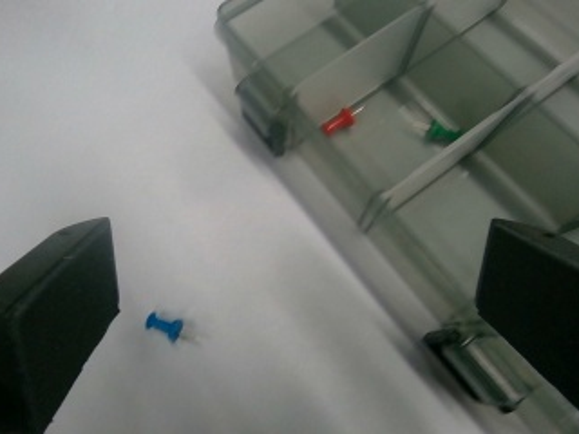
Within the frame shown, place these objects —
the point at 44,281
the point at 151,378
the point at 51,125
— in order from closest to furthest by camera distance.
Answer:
the point at 44,281, the point at 151,378, the point at 51,125

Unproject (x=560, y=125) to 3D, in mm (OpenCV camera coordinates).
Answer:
(88, -30, 134)

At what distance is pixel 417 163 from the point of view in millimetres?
174

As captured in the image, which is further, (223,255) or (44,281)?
(223,255)

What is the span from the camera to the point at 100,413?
0.471ft

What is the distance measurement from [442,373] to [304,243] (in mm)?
70

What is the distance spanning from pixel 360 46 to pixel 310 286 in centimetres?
9.2

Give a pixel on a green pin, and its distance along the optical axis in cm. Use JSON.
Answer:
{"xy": [440, 132], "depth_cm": 17.4}

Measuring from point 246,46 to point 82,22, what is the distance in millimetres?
116

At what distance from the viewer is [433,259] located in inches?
4.68

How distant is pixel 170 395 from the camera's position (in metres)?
0.146

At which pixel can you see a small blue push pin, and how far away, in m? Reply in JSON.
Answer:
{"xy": [167, 326], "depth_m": 0.150}

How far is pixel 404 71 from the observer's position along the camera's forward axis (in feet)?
0.601

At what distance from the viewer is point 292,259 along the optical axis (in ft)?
0.531

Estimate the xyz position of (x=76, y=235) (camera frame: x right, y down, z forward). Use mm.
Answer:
(-42, 4, 74)

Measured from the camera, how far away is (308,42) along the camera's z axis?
0.192 m

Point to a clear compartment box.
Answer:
(455, 170)

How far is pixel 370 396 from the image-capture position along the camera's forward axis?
14.7cm

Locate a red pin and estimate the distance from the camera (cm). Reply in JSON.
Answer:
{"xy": [339, 120], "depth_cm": 17.3}

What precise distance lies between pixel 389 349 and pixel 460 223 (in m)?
0.059

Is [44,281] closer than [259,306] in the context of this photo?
Yes
